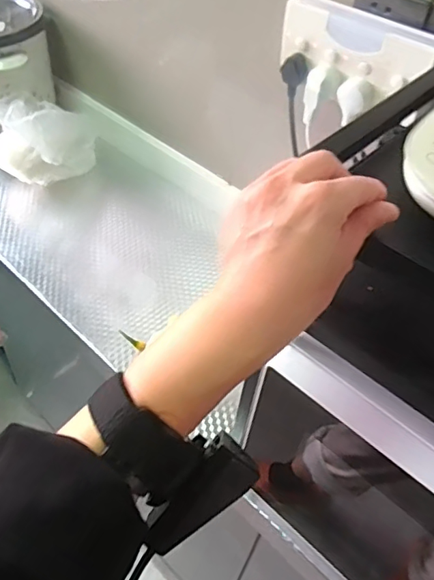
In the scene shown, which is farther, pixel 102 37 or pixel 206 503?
pixel 102 37

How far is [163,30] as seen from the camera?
3.602 ft

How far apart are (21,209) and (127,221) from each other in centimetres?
19.7

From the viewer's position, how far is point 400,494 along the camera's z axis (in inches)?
38.94

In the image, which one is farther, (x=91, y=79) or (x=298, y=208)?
(x=91, y=79)

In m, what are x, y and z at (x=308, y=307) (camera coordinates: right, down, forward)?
(0.047, 0.009, 0.274)

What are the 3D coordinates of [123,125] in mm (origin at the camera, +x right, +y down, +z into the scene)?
(-177, -310, 952)

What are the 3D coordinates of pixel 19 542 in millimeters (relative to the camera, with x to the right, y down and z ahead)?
(-86, 109, 221)

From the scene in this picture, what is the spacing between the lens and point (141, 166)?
37.83 inches

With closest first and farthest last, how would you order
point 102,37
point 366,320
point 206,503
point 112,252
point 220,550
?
point 206,503
point 366,320
point 112,252
point 102,37
point 220,550

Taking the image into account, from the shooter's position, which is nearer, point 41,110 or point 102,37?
point 41,110

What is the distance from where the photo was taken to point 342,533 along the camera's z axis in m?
1.42

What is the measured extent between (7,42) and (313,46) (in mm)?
580

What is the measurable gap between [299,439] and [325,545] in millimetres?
284

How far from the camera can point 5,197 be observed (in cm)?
91.6

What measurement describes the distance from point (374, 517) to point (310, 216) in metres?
1.35

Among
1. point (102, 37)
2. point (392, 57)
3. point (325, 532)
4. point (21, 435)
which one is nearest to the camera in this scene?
point (21, 435)

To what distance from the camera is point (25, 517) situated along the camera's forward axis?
0.735ft

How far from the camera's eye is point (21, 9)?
3.162 feet

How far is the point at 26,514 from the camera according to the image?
8.84 inches

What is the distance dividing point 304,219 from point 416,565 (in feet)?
3.38

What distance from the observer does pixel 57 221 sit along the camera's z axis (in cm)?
88.1

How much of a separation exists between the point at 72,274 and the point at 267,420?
32.50 inches
